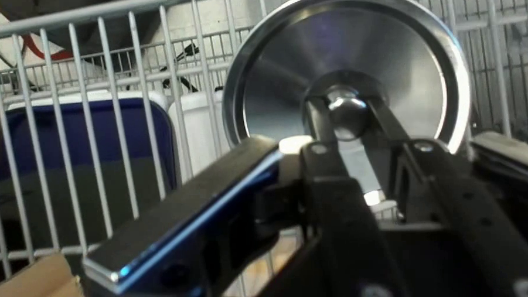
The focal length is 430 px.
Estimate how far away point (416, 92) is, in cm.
20.2
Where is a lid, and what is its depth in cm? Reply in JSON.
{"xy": [354, 40], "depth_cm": 20.3}
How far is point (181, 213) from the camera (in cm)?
9.6
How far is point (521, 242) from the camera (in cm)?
7.9
